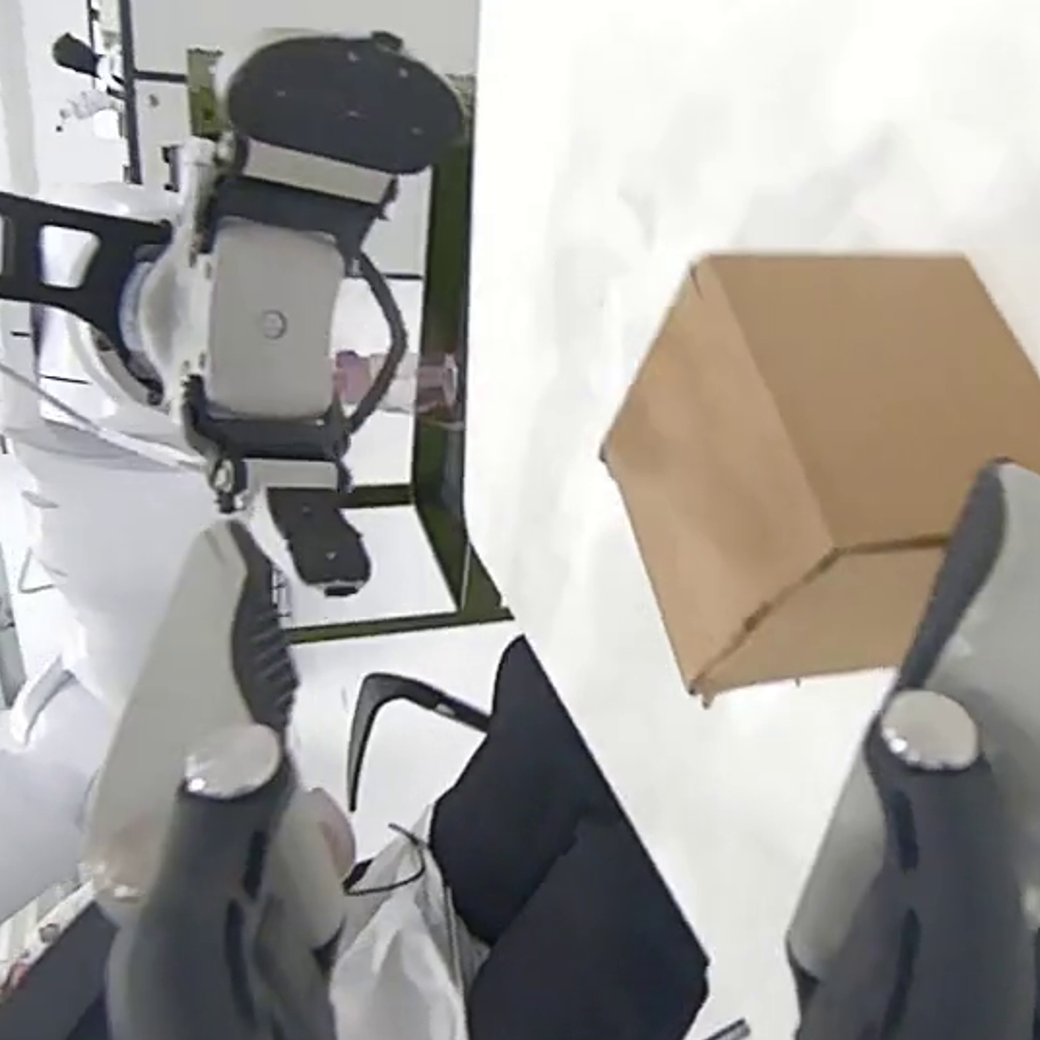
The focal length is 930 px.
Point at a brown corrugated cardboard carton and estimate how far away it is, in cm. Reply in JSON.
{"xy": [812, 416], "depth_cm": 19.9}
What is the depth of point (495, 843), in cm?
87.7
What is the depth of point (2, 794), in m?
0.494
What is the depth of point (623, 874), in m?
0.717
